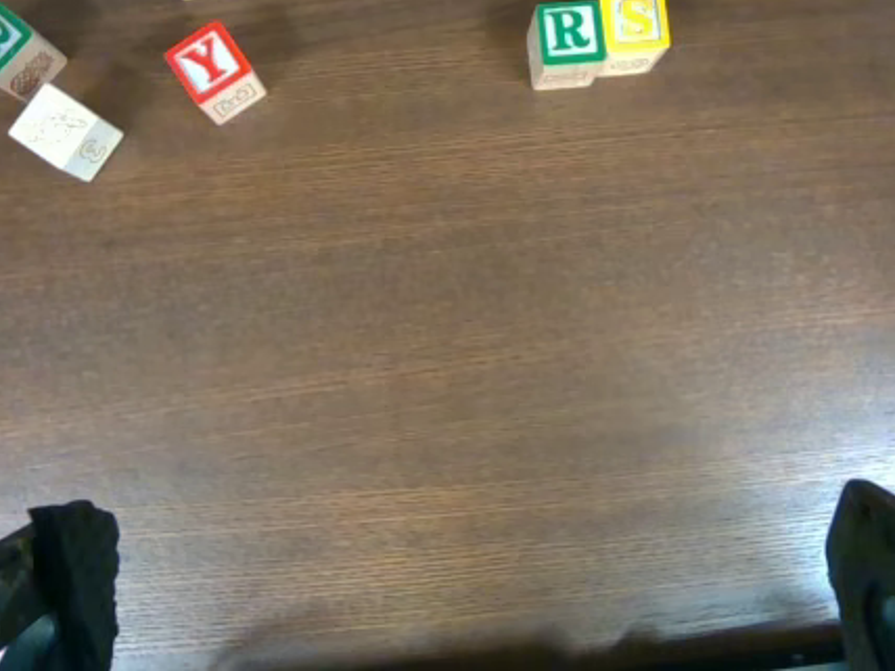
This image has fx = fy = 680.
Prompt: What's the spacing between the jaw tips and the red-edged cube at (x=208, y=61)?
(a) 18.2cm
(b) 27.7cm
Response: b

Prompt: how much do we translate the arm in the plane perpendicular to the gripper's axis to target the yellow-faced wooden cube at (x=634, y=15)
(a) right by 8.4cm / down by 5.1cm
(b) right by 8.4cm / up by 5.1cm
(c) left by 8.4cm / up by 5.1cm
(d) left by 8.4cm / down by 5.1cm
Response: b

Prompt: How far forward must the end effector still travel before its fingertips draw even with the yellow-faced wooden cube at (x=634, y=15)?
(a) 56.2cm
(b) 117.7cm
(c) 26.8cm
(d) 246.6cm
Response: c

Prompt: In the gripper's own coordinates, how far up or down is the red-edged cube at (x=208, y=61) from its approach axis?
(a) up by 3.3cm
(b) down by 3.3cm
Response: a

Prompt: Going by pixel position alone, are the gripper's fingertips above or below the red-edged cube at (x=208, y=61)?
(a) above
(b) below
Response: b

